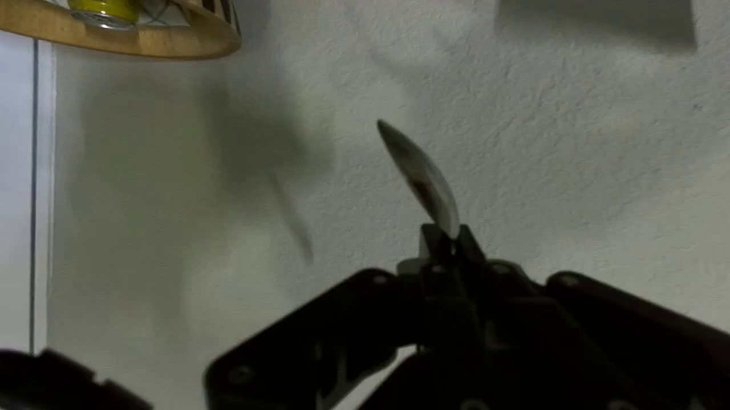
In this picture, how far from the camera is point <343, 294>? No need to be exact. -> 112 mm, roughly.
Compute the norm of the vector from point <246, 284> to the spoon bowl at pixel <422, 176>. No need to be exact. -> Just about 478 mm.
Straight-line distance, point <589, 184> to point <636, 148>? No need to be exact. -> ~44 mm
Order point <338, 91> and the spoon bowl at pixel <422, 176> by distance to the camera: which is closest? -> Going with the spoon bowl at pixel <422, 176>.
